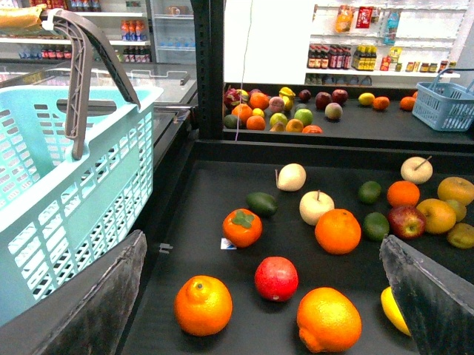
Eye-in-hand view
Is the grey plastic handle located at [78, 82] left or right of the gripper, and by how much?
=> left: 159 mm
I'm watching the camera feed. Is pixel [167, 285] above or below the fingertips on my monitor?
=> below
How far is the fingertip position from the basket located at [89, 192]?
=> ~297 mm
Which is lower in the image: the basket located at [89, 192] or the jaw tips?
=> the jaw tips
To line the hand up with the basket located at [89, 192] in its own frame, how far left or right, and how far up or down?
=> left: 178 mm; down: 113 mm
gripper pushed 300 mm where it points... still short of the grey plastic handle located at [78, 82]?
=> no
